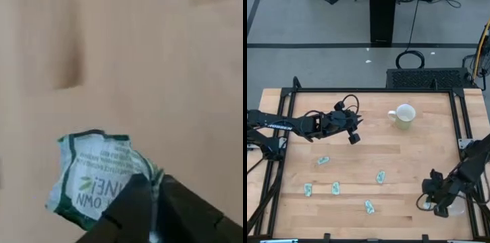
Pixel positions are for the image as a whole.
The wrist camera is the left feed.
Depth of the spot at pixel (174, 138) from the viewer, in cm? approximately 17.6 centimeters
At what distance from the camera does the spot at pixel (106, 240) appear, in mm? approximately 63 millimeters
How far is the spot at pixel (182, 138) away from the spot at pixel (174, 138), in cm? approximately 0.5 centimeters
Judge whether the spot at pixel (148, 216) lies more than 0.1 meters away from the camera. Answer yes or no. no
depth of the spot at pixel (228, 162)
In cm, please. approximately 16.6 centimeters
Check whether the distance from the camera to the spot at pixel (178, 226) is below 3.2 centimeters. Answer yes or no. no
